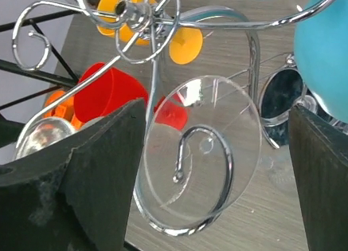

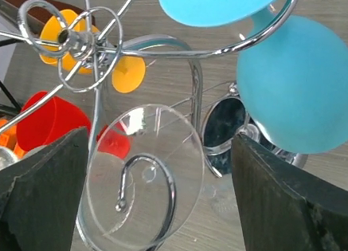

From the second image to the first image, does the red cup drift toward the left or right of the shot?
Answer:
right
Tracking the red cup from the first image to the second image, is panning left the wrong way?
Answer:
no
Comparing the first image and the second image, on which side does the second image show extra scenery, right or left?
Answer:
right
